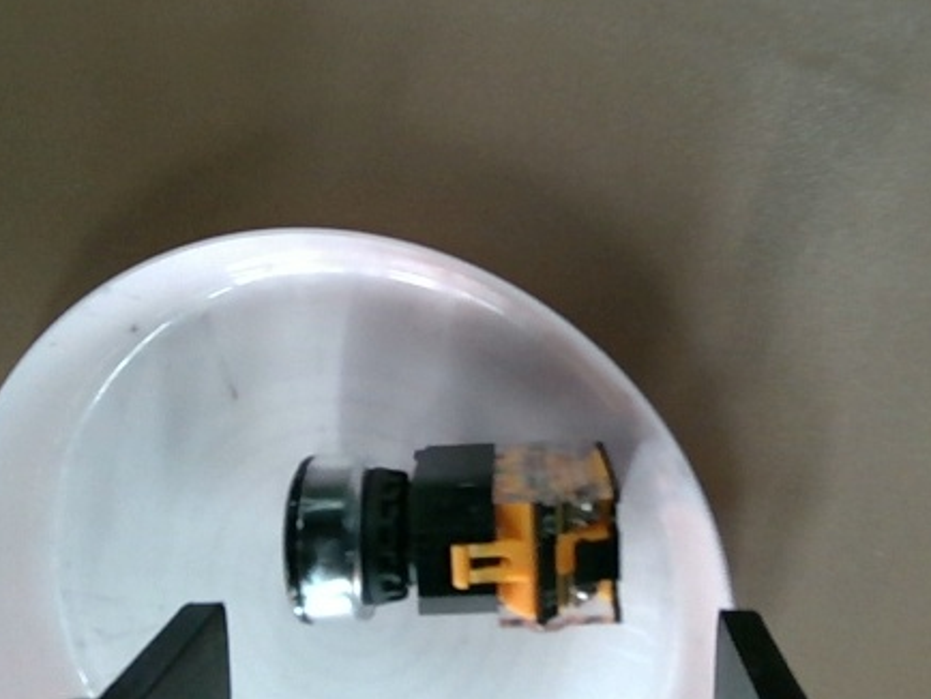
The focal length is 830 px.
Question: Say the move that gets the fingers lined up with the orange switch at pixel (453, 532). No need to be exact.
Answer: 1 cm left / 2 cm up

